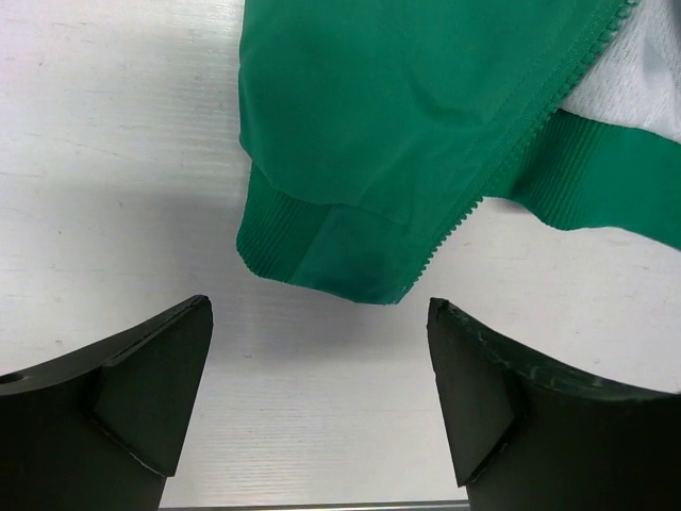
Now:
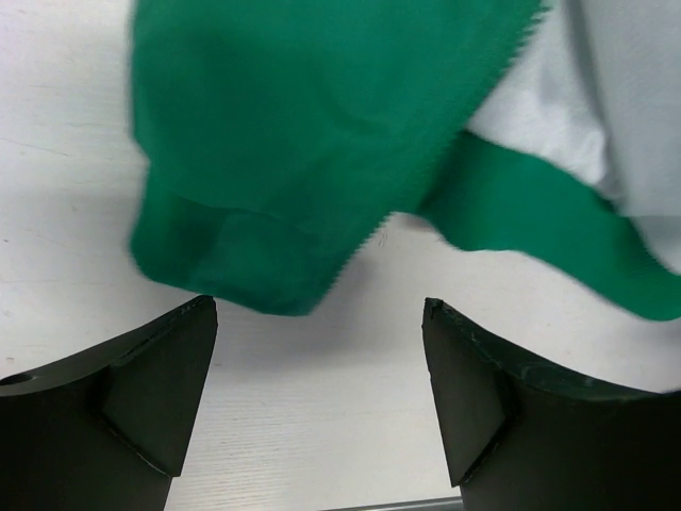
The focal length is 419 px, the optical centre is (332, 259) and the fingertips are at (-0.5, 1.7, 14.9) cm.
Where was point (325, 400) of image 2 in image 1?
[349, 396]
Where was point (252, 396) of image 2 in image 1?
[279, 388]
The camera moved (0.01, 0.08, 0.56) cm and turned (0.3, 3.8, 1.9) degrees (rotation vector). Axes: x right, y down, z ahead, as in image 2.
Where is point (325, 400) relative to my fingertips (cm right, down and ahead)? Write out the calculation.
Same point in image 1: (349, 396)
Lens distortion: small
With the camera's turn undone = (349, 396) rotated by (-0.3, -3.8, -1.9) degrees = (326, 398)
Shift in y = 398 - 400 = -2 px, too small to triangulate
Estimated depth ≈ 22.7 cm
Right of the camera = (x - centre x) * depth / focal length = (325 - 332) * 22.7 / 419 = -0.4 cm
Down from the camera = (y - centre y) * depth / focal length = (400 - 259) * 22.7 / 419 = 7.6 cm
Offset = (right, down, depth) - fingertips = (-0.4, 7.6, 22.7) - (-0.5, 1.7, 14.9) = (0.1, 5.9, 7.8) cm
Between the fingers? no
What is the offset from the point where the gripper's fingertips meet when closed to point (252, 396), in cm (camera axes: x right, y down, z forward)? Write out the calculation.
Same point in image 1: (279, 388)
Lens distortion: small
With the camera's turn undone = (279, 388) rotated by (-0.3, -3.8, -1.9) degrees = (255, 394)
Shift in x = 255 - 252 = 3 px, too small to triangulate
Estimated depth ≈ 21.6 cm
Right of the camera = (x - centre x) * depth / focal length = (252 - 332) * 21.6 / 419 = -4.1 cm
Down from the camera = (y - centre y) * depth / focal length = (396 - 259) * 21.6 / 419 = 7.1 cm
Offset = (right, down, depth) - fingertips = (-4.1, 7.1, 21.6) - (-0.5, 1.7, 14.9) = (-3.6, 5.4, 6.7) cm
Between the fingers? no
